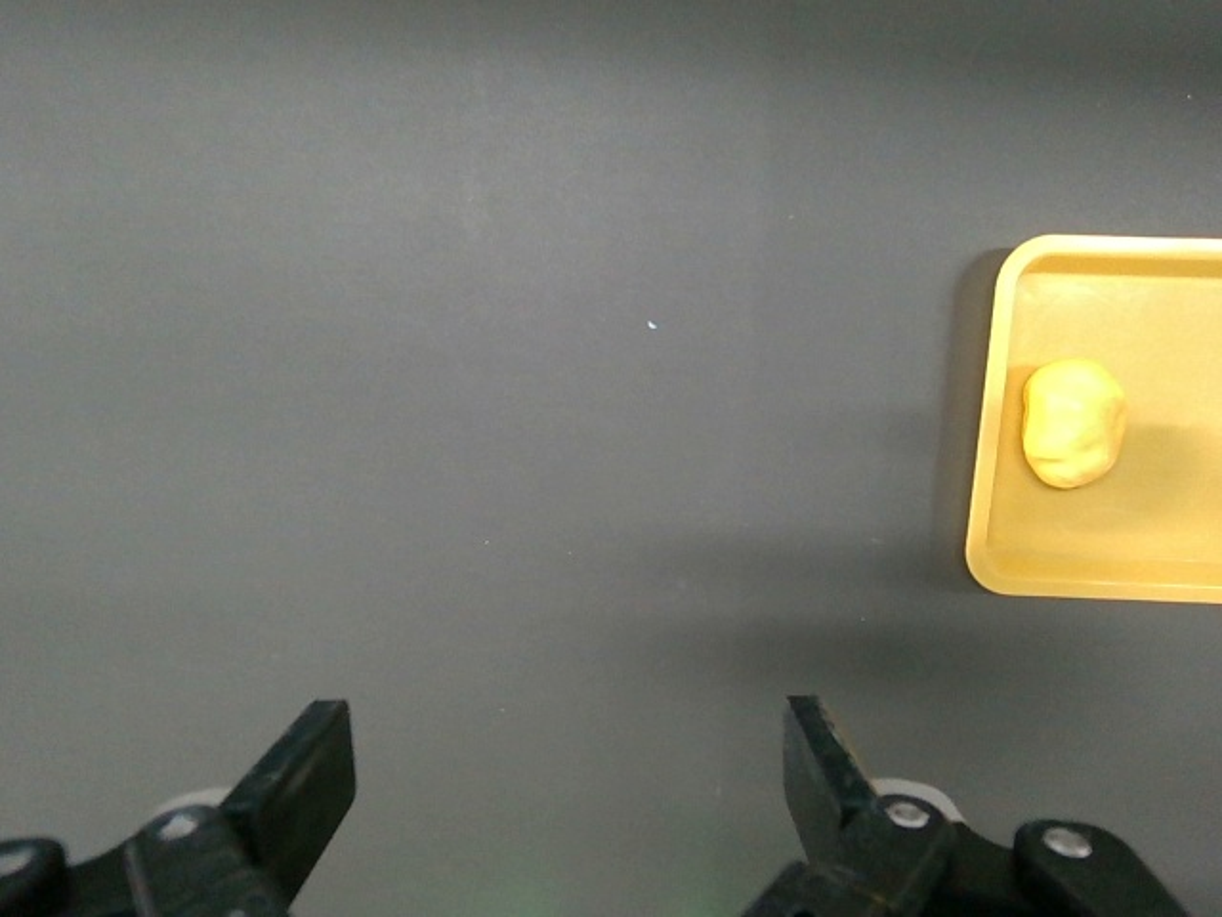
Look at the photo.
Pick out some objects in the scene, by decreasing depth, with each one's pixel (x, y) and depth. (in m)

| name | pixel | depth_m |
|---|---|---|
| yellow plastic tray | [1150, 310] | 0.541 |
| yellow dough lump | [1075, 411] | 0.508 |

